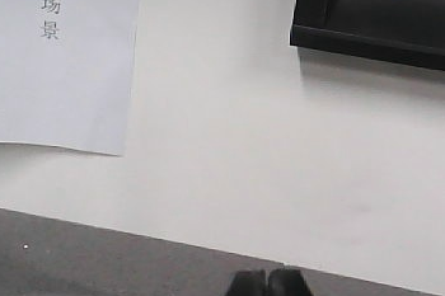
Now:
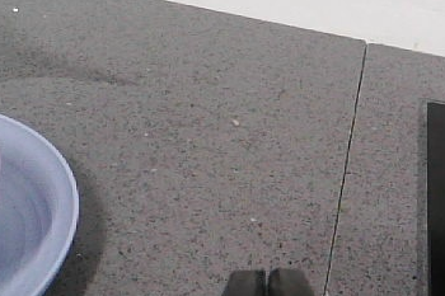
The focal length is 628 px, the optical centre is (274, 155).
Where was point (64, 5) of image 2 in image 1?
[61, 241]
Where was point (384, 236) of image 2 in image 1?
out of view
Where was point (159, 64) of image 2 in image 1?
[129, 286]
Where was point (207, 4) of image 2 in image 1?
[168, 237]
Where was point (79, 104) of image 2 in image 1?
out of view
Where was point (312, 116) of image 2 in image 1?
out of view
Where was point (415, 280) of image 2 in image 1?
out of view
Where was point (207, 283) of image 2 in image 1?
out of view
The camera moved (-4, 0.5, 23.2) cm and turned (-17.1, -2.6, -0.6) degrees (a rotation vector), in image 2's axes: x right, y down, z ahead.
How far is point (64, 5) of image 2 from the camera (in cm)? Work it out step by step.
Match in image 1: (61, 241)
Lens distortion: small
Corrected for the turn = (61, 241) rotated by (17.1, 2.6, 0.6) degrees = (92, 50)
Parallax in y = 50 - 5 = 45 px
Pixels from centre = 50 - 155 = -105 px
Depth = (focal length * move down - pixels from centre * move ahead) / parallax = (628 * 0.5 - (-105) * 23.2) / 45 = (314 - (-2436)) / 45 = 2750 / 45 = 61.1 cm
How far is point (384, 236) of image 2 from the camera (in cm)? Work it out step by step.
Match in image 1: out of view, so can't triangulate
Estimated depth ~ 40.8 cm
